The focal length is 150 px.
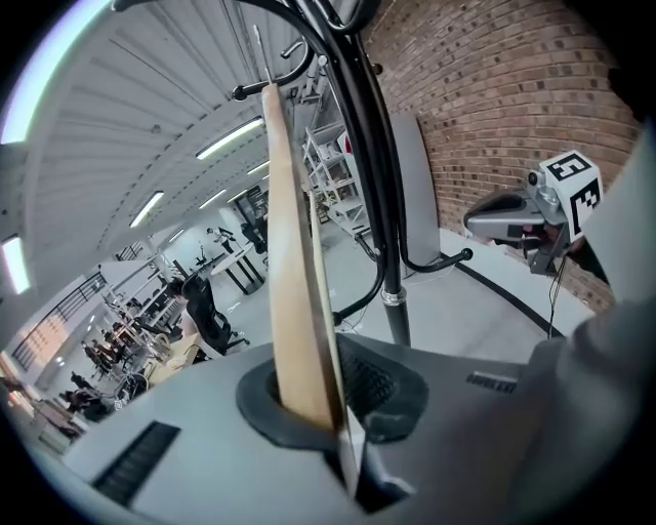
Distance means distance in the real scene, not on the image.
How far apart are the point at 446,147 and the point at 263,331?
2687 mm

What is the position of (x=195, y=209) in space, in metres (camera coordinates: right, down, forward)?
(-4.178, -1.616, 3.919)

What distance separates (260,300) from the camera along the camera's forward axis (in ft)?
8.022

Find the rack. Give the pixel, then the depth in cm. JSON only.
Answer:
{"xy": [369, 133], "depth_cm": 13.5}

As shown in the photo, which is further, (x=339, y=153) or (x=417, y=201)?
(x=339, y=153)

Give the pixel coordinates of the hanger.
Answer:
(293,256)

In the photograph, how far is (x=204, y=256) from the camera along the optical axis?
4519 millimetres

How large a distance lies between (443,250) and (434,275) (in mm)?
325

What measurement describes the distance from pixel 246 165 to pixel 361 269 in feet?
15.144

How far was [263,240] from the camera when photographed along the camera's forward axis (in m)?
3.420

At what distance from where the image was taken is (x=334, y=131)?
221.3 centimetres

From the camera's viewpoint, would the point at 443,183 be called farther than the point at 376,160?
Yes

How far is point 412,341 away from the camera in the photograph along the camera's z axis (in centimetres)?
102.5

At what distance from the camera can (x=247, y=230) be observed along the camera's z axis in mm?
3343

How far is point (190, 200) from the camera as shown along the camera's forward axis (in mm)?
3758

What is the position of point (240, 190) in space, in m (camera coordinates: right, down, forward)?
(-2.658, -2.171, 4.176)

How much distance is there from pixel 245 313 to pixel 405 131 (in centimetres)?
303.4

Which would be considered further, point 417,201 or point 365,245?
point 417,201

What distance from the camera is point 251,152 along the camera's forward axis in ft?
11.990
